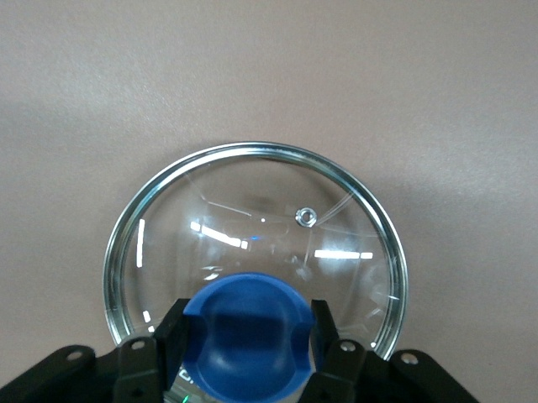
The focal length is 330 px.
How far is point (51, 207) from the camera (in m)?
0.195
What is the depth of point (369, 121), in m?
0.197
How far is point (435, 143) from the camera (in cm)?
20.2
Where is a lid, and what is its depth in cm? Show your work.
Position in the image: (271, 209)
Edges: (110, 238), (403, 254)
Size in the image = sqrt((403 - 110)^2 + (254 - 238)^2) = 293 px
Physical size: about 16.5 cm
Distance from the camera = focal length * physical size / size in the image = 330 * 16.5 / 293 = 18.6 cm
